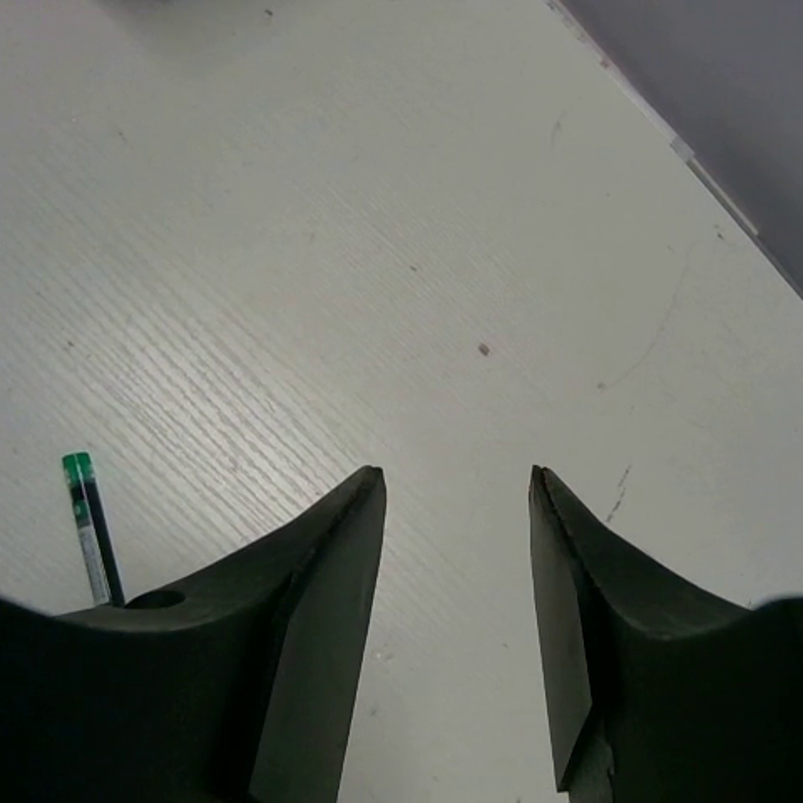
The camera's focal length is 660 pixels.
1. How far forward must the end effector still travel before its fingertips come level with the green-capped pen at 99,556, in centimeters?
3.3 centimeters.
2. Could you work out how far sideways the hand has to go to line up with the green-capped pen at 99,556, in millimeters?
Left by 143 millimeters.
